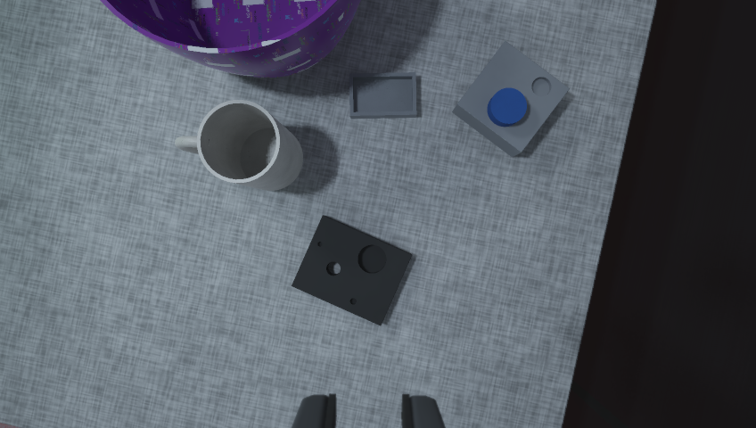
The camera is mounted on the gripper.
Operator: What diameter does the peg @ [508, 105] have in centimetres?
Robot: 3.5
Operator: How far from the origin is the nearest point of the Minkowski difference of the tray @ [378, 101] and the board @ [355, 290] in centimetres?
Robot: 10.8
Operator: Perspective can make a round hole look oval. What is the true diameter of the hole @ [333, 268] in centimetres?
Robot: 1.5
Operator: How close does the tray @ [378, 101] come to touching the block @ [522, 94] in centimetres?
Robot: 3.9
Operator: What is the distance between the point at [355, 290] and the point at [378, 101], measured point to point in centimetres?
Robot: 20.2
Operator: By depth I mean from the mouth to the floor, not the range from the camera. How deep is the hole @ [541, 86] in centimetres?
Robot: 0.6
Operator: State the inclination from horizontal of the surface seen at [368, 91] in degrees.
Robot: 0
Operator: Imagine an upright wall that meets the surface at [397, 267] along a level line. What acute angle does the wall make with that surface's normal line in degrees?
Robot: 0
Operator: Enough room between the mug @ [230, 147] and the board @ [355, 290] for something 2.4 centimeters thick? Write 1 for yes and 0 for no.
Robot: 1
